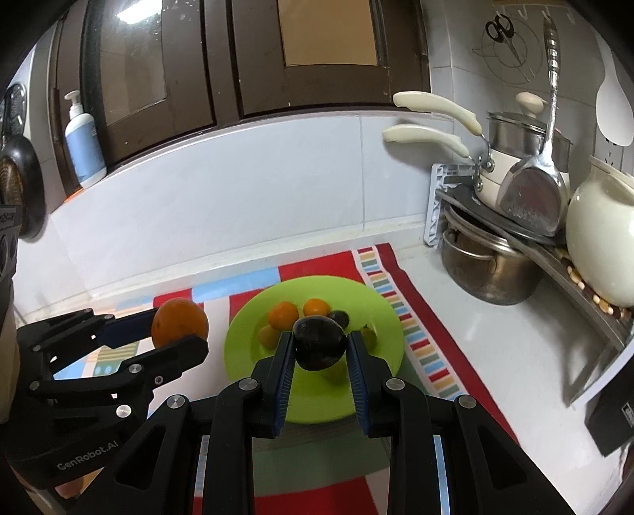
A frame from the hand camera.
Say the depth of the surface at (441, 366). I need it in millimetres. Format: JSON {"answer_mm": 247}
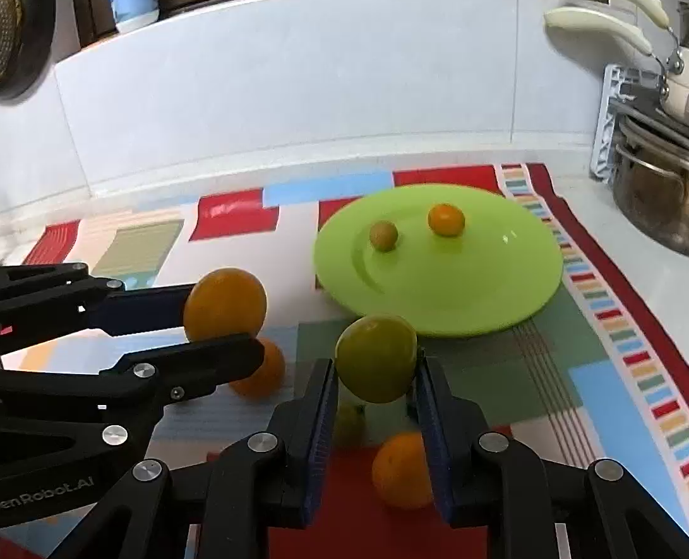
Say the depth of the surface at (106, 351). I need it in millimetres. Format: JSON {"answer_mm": 290}
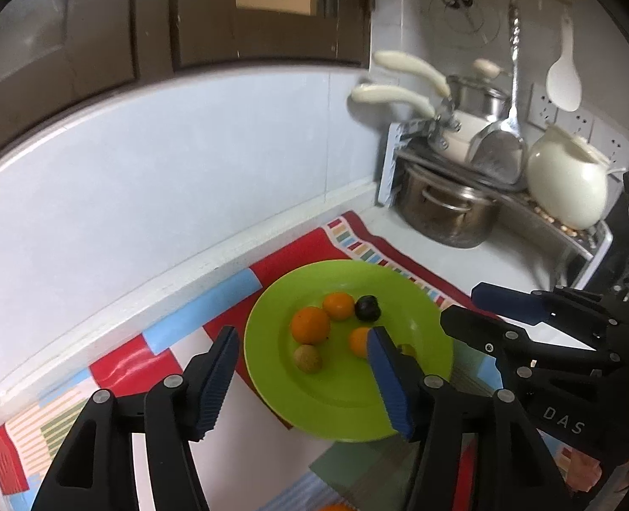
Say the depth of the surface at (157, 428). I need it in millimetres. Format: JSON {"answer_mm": 49}
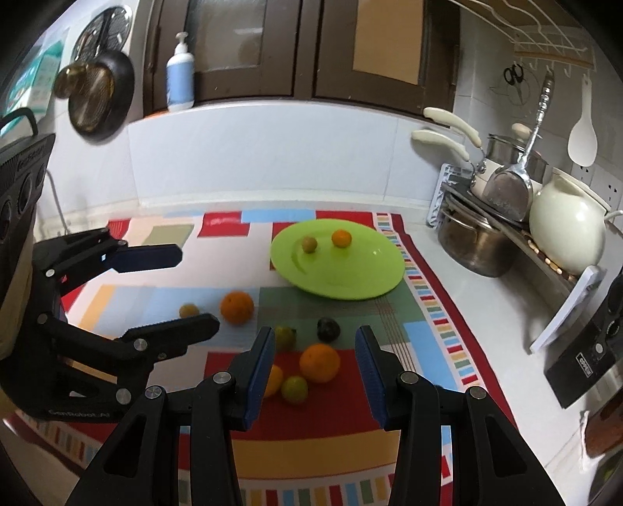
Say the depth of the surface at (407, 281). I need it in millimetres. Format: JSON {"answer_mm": 366}
